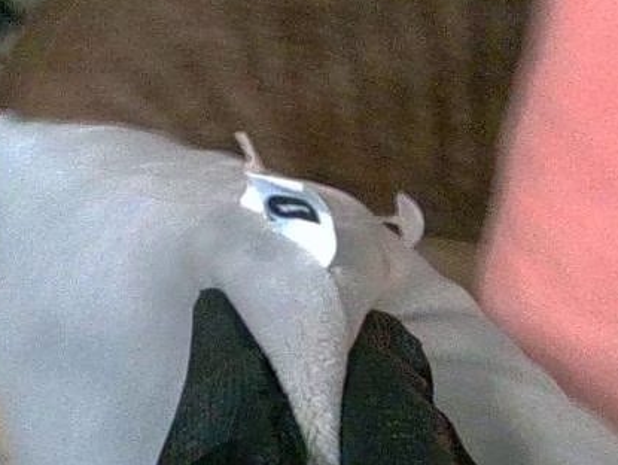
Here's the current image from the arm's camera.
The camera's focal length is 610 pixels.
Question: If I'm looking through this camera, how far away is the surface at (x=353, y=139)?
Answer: 0.534 m

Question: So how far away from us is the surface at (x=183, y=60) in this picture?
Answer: 0.511 m

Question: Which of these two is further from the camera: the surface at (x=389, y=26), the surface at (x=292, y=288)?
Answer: the surface at (x=389, y=26)

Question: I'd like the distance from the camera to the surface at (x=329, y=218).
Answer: 0.087 m

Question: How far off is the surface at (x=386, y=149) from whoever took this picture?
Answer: 0.531 m

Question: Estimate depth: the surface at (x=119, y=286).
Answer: 0.128 m

